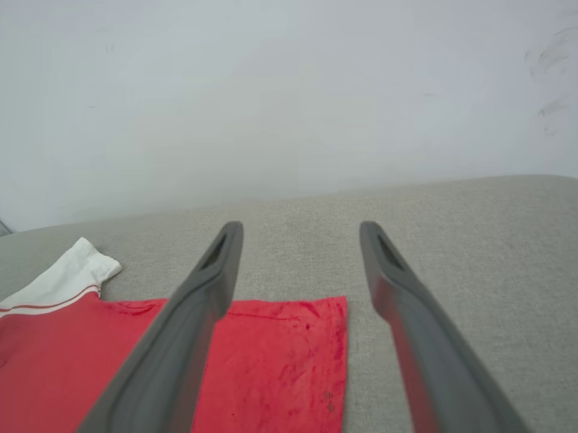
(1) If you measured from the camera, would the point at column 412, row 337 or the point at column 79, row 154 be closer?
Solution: point at column 412, row 337
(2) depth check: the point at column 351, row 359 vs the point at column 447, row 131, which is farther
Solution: point at column 447, row 131
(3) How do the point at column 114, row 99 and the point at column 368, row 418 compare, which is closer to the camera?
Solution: point at column 368, row 418
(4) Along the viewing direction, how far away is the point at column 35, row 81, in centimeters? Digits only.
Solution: 58.6
